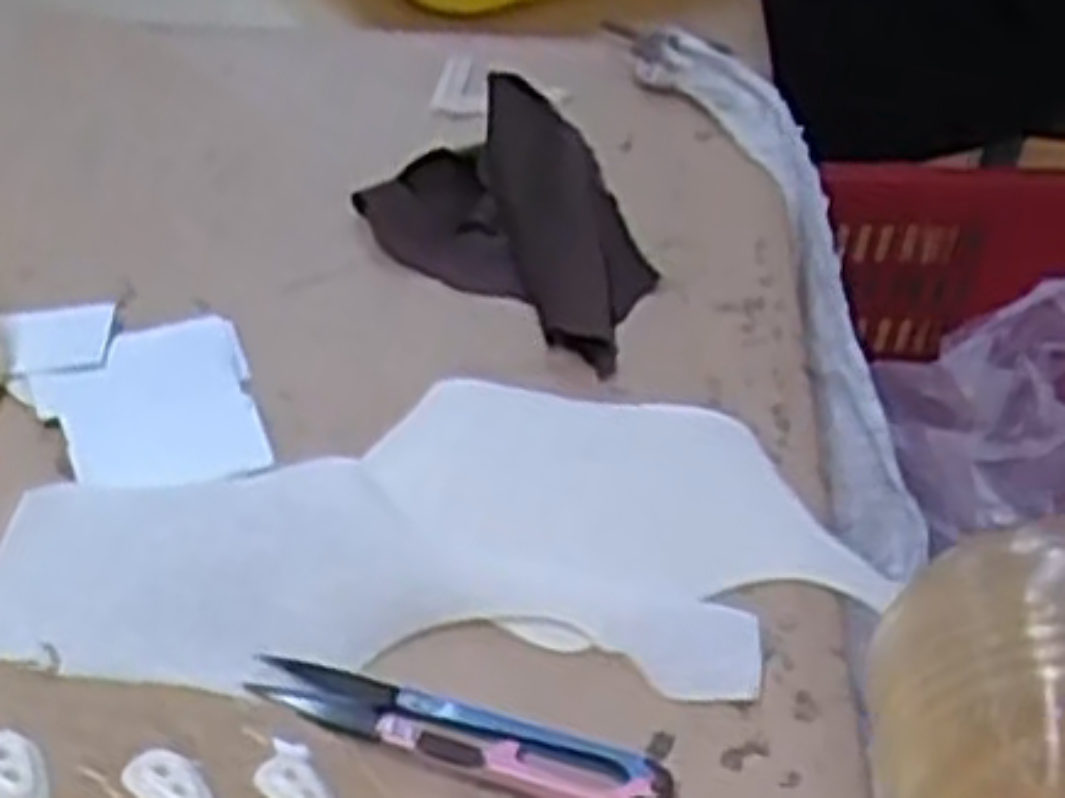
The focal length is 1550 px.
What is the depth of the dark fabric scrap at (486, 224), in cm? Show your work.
Opposite edges: (405, 165), (613, 374)
Actual size ≈ 9.8 cm
Size in the image = √((613 − 405)² + (374 − 165)²) = 295 px
Depth = focal length × actual size ÷ size in the image = 1550 × 9.8 ÷ 295 = 51.5 cm
